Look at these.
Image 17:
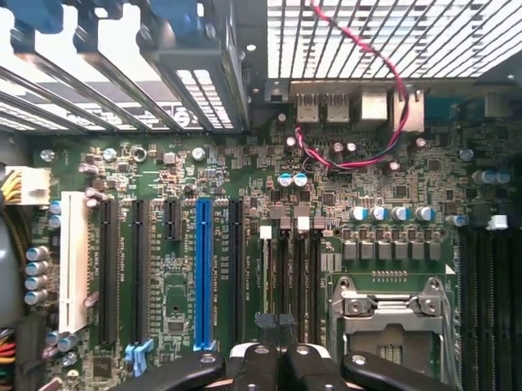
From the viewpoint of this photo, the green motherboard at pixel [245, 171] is 207 millimetres away.
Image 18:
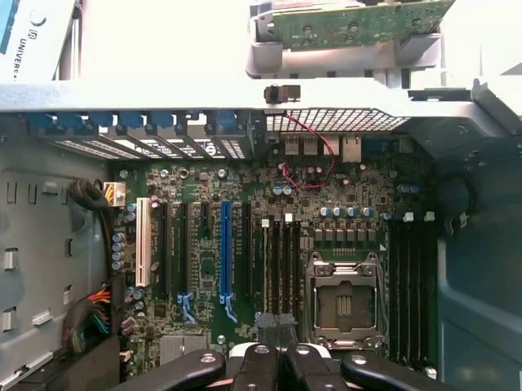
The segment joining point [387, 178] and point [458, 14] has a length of 201 millimetres.
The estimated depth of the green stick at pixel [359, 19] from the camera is 277 millimetres.
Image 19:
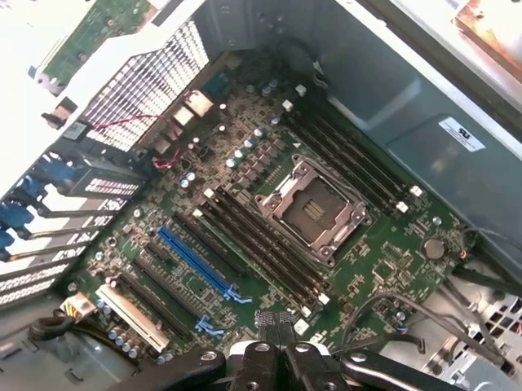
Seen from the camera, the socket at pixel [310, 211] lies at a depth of 322 millimetres.
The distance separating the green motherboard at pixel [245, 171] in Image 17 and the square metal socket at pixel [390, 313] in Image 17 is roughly 125 millimetres.
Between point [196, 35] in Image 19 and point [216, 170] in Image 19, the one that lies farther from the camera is point [216, 170] in Image 19.
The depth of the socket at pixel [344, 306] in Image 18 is 314 millimetres.
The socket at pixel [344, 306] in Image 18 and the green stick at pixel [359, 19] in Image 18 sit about 264 millimetres from each other.
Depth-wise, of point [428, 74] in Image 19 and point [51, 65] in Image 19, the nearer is point [428, 74] in Image 19.
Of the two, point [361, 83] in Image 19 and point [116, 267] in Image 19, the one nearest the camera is point [361, 83] in Image 19.
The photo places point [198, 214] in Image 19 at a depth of 303 millimetres.
